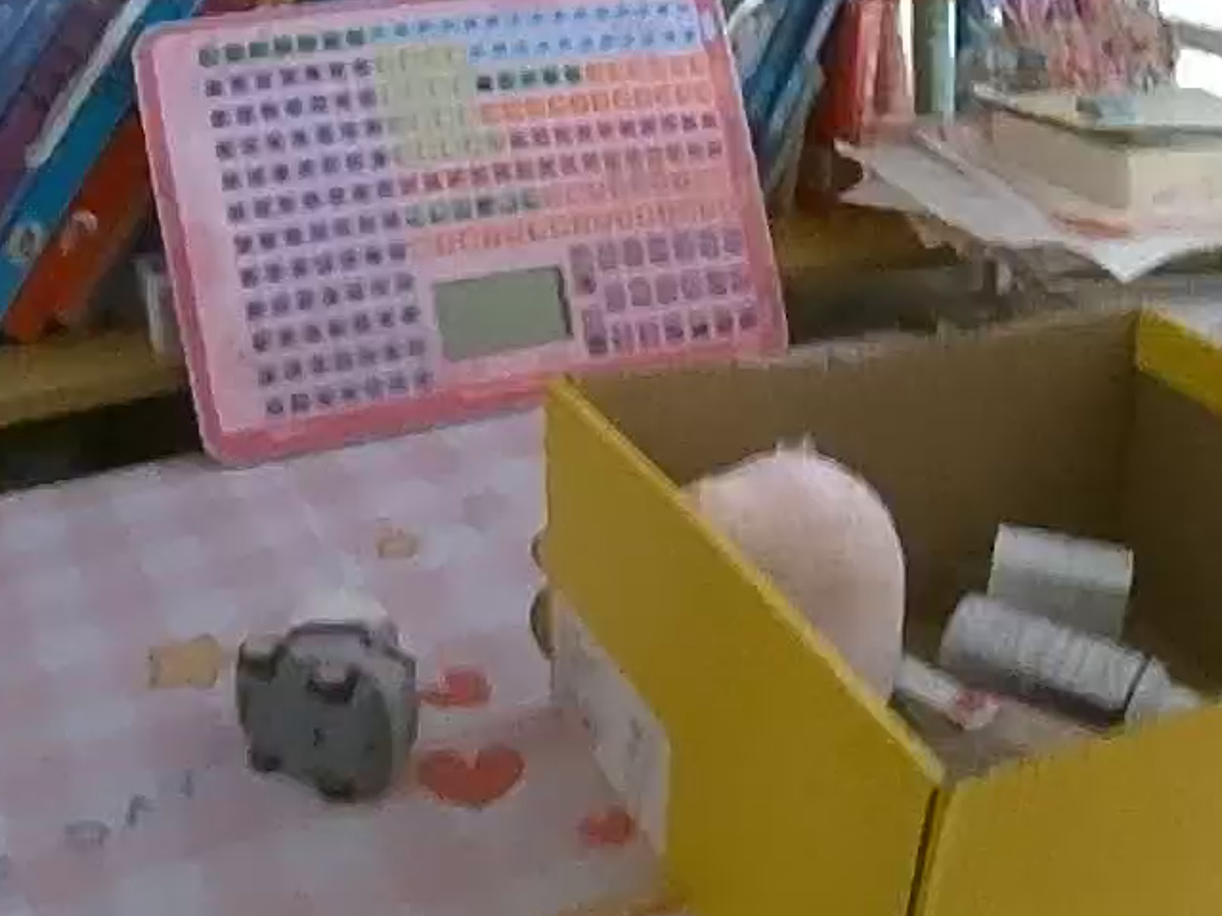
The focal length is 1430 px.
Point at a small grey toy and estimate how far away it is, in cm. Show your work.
Pixel: (331, 698)
Opposite edges: (327, 618), (327, 796)
Size in pixels = 796 − 618 = 178 px
Actual size ≈ 5.8 cm
Depth = focal length × actual size / size in pixels = 1430 × 5.8 / 178 = 46.6 cm
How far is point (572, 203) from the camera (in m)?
0.712
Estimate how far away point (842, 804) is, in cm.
29.7
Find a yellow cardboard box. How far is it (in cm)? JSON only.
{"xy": [1150, 897], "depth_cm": 30.1}
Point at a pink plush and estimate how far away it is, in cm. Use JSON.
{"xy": [788, 509], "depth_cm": 39.5}
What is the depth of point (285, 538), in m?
0.608
